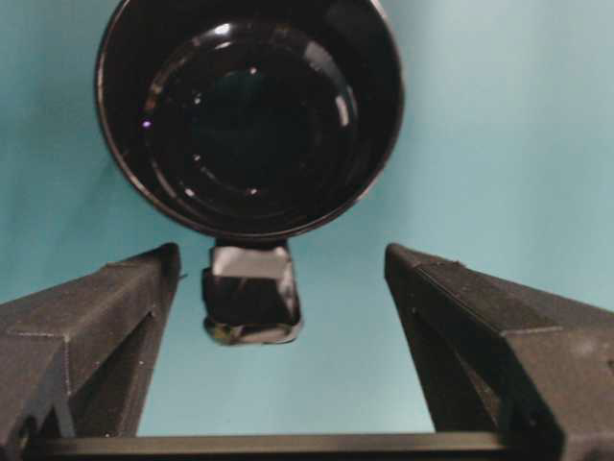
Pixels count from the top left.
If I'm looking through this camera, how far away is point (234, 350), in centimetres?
20.3 cm.
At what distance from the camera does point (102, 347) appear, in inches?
That's 4.1 in.
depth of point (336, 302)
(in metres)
Close to 0.206 m.
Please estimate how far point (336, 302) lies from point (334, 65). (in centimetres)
Estimated: 7.9 cm.
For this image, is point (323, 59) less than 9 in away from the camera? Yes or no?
yes
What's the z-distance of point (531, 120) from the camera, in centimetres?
Close to 21.7 cm.
